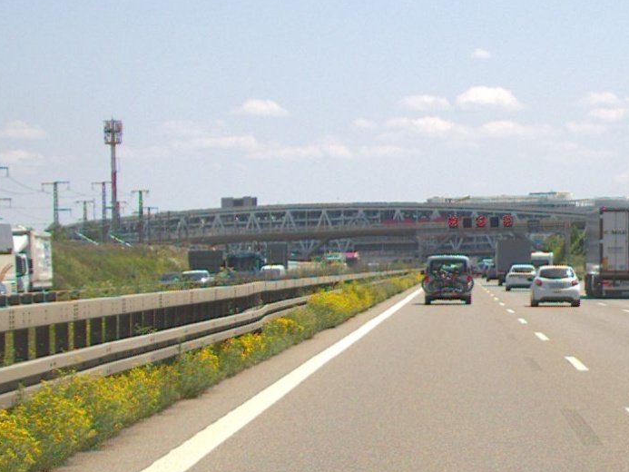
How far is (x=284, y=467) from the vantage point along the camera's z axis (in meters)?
21.7

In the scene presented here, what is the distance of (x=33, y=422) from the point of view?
1941cm

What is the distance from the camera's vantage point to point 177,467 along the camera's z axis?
2169 cm

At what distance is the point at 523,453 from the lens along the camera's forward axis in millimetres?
23042

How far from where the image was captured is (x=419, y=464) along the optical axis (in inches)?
866

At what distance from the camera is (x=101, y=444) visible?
23.1 m

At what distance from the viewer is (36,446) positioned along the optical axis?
19.4m

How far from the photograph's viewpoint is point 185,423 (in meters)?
26.8

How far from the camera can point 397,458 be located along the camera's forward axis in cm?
2277
